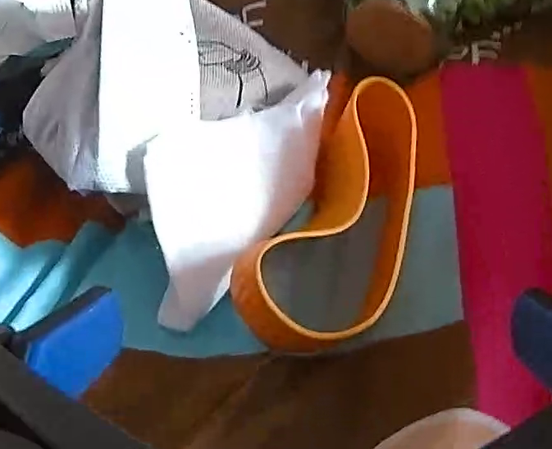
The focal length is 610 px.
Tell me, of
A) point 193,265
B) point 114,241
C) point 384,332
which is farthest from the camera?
point 114,241

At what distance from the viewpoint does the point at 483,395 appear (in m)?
0.164

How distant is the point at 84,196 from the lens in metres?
0.270

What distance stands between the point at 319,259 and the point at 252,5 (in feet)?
0.584

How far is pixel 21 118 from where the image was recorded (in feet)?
0.886

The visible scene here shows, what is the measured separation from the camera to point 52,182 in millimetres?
276

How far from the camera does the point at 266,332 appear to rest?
0.596 ft

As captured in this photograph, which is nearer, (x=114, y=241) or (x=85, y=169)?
(x=85, y=169)

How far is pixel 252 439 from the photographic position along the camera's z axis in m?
0.185

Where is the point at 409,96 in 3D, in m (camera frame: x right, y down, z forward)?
(0.060, -0.057, 0.263)

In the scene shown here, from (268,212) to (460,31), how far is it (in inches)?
5.97

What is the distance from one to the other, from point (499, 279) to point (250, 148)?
99 millimetres

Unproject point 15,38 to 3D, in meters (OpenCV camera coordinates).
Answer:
(-0.122, -0.082, 0.255)

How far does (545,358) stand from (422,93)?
0.570 ft

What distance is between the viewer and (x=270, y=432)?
186 millimetres

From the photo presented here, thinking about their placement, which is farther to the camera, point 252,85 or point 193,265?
point 252,85

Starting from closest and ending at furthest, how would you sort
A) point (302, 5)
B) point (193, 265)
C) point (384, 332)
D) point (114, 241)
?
point (384, 332) < point (193, 265) < point (114, 241) < point (302, 5)

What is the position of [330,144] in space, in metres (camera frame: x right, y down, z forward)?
(0.021, -0.030, 0.229)

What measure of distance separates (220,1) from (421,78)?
0.451 ft

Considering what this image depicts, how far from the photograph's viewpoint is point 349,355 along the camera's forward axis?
7.73 inches

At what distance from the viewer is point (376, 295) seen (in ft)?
0.627

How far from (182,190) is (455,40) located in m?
0.163

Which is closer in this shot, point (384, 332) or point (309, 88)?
point (384, 332)
